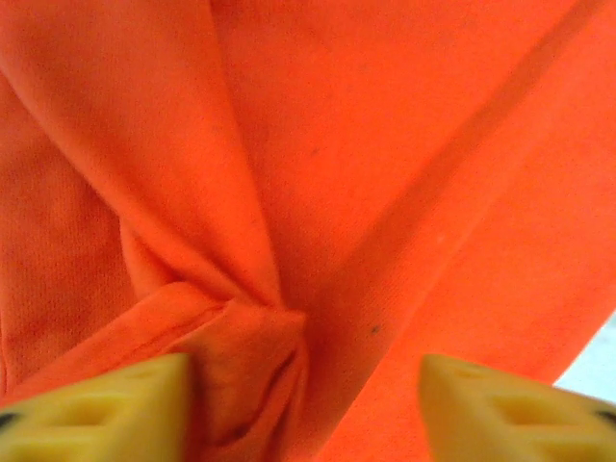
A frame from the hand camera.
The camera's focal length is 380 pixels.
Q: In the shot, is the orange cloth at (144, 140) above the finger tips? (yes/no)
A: Yes.
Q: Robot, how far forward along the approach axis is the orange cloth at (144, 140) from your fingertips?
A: Looks like 3.0 cm.
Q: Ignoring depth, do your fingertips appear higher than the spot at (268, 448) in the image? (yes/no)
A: Yes.
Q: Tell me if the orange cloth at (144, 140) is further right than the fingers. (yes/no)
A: No
